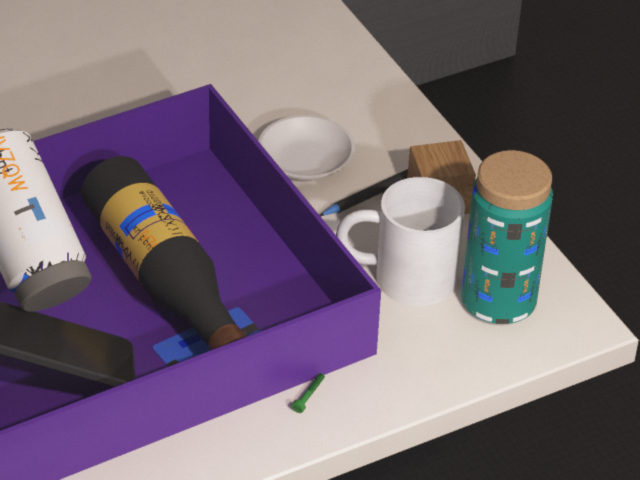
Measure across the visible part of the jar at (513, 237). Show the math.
Real size: about 6.4 cm
Endpoints: (468, 231), (545, 242)
Size in the image = sqrt((545 - 468)^2 + (242 - 231)^2) = 78 px
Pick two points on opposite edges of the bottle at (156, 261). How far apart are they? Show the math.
Real size: about 5.9 cm
Endpoints: (136, 276), (193, 235)
Size in the image = sqrt((193 - 136)^2 + (276 - 235)^2) = 70 px
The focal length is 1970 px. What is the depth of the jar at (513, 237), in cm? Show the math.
Depth = focal length * real size / size in the image = 1970 * 6.4 / 78 = 161.6 cm
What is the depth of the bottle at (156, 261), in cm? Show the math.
Depth = focal length * real size / size in the image = 1970 * 5.9 / 70 = 166.0 cm
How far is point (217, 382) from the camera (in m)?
1.554
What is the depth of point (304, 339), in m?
1.576
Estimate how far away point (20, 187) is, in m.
1.564
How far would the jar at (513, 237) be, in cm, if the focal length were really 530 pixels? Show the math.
Depth = focal length * real size / size in the image = 530 * 6.4 / 78 = 43.5 cm
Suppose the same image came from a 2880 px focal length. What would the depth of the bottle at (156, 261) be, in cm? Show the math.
Depth = focal length * real size / size in the image = 2880 * 5.9 / 70 = 242.7 cm
